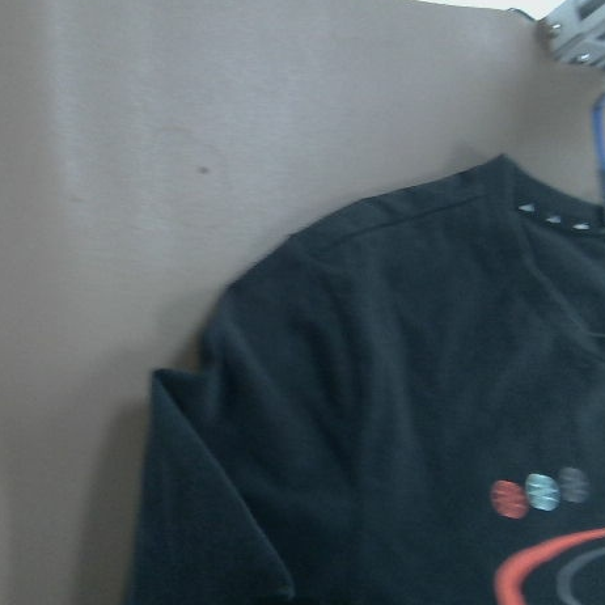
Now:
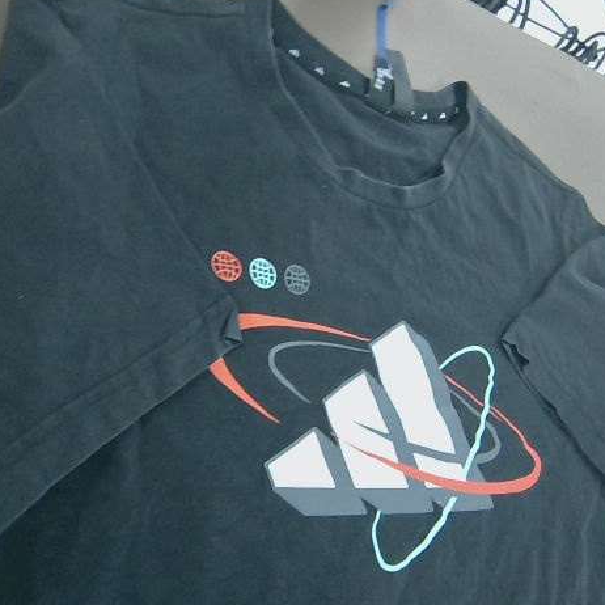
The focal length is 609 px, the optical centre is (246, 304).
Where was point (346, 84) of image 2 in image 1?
[583, 226]
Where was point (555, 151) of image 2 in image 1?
out of view
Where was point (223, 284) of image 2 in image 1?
[506, 523]
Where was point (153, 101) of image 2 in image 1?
[414, 333]
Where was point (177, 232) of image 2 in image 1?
[463, 481]
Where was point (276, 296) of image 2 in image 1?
[557, 513]
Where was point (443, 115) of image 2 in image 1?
out of view
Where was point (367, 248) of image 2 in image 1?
out of view
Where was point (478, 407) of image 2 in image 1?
out of view
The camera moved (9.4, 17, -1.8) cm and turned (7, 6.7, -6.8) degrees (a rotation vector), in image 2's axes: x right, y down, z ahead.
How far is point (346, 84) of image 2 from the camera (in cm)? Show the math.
Match in image 1: (583, 226)
Lens distortion: small
Without the rotation = (583, 226) rotated by (-7, -6.7, 6.8) degrees = (496, 337)
Shift in y = 337 - 84 = 253 px
Pixels from centre = 337 - 304 = 33 px
Depth = (focal length * move down - pixels from centre * move ahead) / shift = (609 * 17 - 33 * (-1.8)) / 253 = (10353 - (-59.4)) / 253 = 10412.4 / 253 = 41.2 cm
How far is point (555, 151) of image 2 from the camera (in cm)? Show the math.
Match in image 1: out of view, so can't triangulate
Estimated depth: about 53.7 cm
